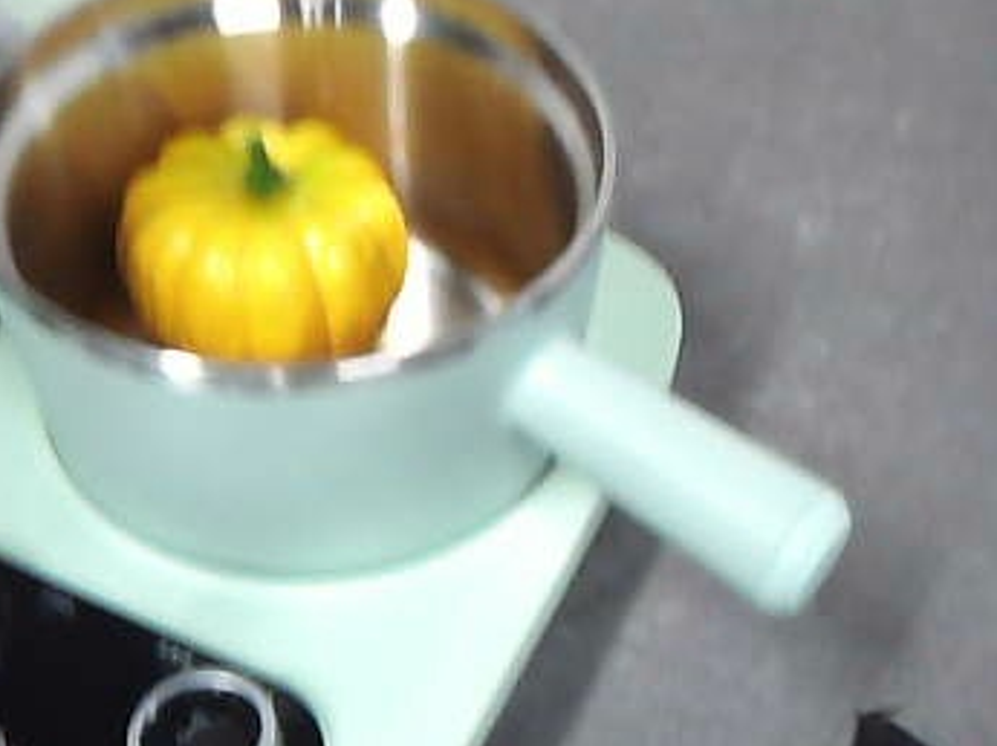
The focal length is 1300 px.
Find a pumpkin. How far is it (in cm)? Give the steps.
Location: (264, 238)
Endpoints: (119, 239), (408, 239)
Apparent size = 408 - 119 = 289 px
Real size: about 7.7 cm
Depth = focal length * real size / apparent size = 1300 * 7.7 / 289 = 34.6 cm
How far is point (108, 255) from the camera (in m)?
0.361
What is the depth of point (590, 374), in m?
0.306
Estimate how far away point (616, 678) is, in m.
0.391
